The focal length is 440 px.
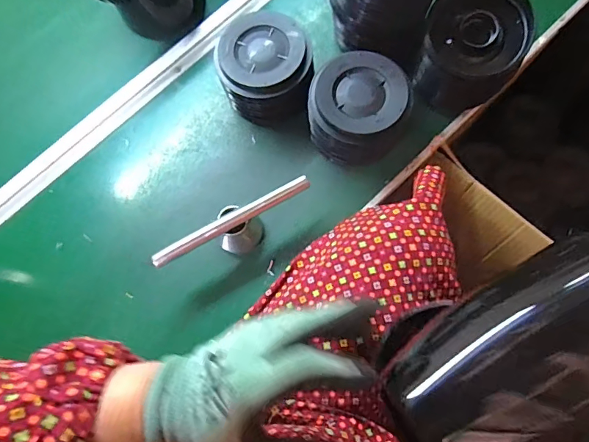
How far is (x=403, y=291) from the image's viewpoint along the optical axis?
0.431 meters

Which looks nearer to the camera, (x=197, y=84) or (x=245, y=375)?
(x=245, y=375)

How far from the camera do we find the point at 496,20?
1.722 ft

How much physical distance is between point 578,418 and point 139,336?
1.508 feet

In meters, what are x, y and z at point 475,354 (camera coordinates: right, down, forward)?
(0.123, 0.091, 0.297)

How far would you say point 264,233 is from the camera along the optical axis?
0.569 metres

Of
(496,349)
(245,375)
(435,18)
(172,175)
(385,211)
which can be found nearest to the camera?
(245,375)

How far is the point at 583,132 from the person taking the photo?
0.817 meters

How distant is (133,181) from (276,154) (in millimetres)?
199

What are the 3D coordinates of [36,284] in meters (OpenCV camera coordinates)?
(-0.335, 0.083, 0.568)

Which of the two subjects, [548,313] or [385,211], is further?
[385,211]

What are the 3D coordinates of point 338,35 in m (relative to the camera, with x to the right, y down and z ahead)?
(0.065, -0.273, 0.644)

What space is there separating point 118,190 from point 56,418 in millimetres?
375

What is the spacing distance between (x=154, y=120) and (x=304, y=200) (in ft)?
0.794

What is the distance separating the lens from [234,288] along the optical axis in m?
0.555

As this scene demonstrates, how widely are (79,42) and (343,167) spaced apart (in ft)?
1.496

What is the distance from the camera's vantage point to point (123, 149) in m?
0.610

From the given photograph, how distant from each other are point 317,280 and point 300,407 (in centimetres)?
12.5

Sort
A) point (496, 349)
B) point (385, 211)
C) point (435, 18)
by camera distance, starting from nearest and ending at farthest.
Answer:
1. point (496, 349)
2. point (385, 211)
3. point (435, 18)

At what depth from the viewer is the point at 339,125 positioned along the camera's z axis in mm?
515

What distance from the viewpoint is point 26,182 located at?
60.2 cm

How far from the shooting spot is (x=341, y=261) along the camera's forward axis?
456 millimetres
